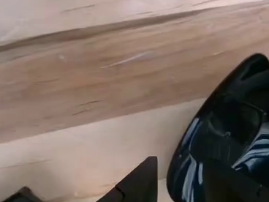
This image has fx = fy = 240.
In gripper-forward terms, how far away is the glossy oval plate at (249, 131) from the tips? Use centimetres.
3.5 centimetres
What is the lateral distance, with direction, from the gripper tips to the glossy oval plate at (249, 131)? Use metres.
0.042 metres right
